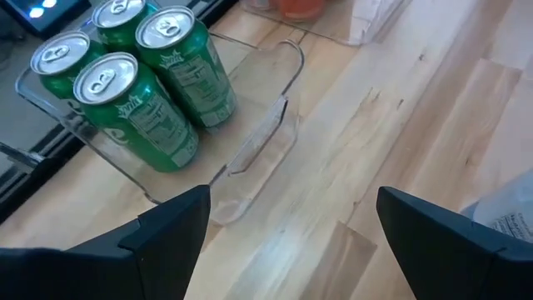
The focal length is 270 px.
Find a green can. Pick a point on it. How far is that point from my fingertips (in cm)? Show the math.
Where the fingertips would meet: at (294, 199), depth ~ 11.0 cm
Green can: at (128, 107), depth ~ 21.3 cm
Ahead = object depth - fingertip depth = 21.3 - 11.0 = 10.3 cm
Right of the fingertips ~ -12.2 cm
Down from the fingertips ~ -5.5 cm
Total distance = sqrt(ahead**2 + right**2 + down**2) = sqrt(10.3**2 + (-12.2)**2 + (-5.5)**2) = 16.9 cm
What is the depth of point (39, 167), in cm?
32.2
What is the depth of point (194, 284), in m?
0.253
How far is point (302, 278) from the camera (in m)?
0.241
